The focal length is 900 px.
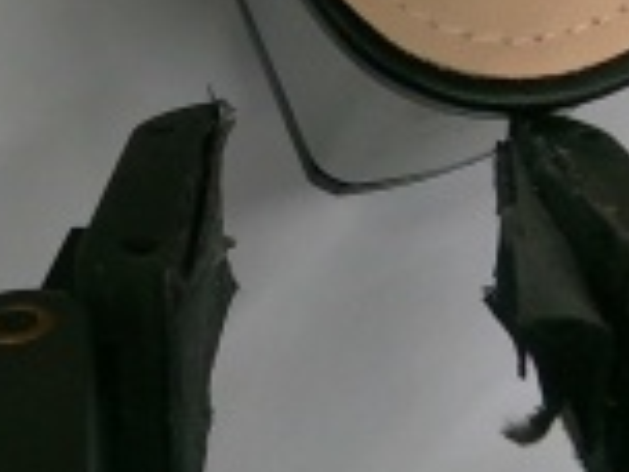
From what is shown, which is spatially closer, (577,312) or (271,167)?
(577,312)

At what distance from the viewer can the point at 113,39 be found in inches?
6.34

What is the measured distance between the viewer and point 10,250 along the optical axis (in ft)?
0.519

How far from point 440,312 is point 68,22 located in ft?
0.284

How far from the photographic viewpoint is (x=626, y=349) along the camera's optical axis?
0.077 m

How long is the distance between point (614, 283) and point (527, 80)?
0.024 metres

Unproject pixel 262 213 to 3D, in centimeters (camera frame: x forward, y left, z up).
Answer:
(16.4, 1.0, 0.4)

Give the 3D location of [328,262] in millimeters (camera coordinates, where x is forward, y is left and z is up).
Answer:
(166, -2, -5)

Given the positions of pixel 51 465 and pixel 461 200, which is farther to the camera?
pixel 461 200

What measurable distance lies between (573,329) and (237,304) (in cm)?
9.1

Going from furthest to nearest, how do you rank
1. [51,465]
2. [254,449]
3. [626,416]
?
[254,449]
[626,416]
[51,465]

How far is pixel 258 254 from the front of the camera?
0.538 feet

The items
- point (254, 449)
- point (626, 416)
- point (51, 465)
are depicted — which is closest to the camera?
point (51, 465)

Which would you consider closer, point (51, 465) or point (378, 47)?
point (51, 465)

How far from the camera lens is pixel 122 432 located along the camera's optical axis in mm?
79

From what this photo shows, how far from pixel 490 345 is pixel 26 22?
0.340 feet

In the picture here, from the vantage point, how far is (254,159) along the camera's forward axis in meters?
0.164

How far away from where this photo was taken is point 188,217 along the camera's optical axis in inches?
3.32

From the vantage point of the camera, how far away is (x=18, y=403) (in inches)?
2.52

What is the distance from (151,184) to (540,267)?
3.8 centimetres

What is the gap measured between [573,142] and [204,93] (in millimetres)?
85

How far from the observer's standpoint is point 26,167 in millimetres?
159

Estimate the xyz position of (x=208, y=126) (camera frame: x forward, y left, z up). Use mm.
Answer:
(100, 12, 12)
